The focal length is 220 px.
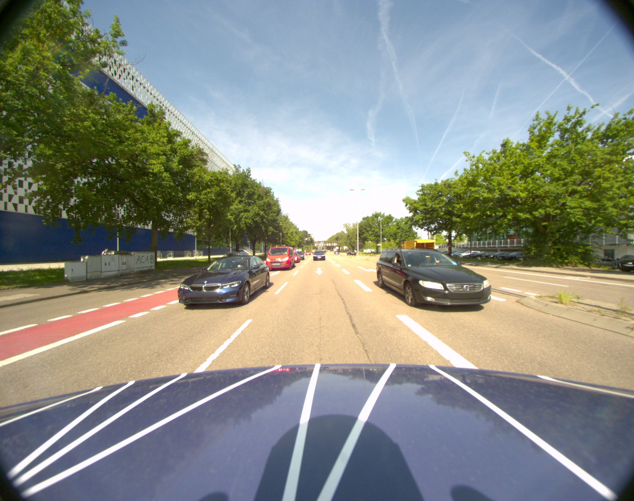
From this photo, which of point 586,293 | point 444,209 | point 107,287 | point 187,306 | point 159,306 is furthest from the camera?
point 444,209

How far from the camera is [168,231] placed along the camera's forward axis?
2309 cm

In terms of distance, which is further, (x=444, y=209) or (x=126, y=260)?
(x=444, y=209)

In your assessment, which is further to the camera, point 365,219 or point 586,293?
point 365,219

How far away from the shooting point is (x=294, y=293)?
344 inches

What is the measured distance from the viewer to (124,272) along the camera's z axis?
1530 cm

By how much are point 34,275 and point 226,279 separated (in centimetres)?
1653

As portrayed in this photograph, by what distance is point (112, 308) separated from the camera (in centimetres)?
724

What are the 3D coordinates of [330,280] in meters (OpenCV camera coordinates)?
(0.63, 1.49, 12.05)

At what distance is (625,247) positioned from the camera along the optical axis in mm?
27207

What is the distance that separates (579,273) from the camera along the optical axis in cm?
1393

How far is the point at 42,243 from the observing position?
2256 centimetres

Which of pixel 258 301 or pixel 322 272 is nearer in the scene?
pixel 258 301

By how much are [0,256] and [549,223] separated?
47822 millimetres

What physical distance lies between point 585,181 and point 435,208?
45.0 feet

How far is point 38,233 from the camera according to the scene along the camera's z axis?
2227cm

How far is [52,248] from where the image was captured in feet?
77.1

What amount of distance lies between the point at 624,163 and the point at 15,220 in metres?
49.1

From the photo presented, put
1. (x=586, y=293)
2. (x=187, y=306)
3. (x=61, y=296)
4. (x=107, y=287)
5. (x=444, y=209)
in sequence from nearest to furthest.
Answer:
(x=187, y=306) → (x=586, y=293) → (x=61, y=296) → (x=107, y=287) → (x=444, y=209)

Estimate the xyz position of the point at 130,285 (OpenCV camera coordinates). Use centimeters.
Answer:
(-1034, 178, 1224)

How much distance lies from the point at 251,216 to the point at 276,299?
3016 cm

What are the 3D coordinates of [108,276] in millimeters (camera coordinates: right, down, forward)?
(-13372, 1511, 14189)

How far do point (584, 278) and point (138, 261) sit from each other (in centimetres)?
2875
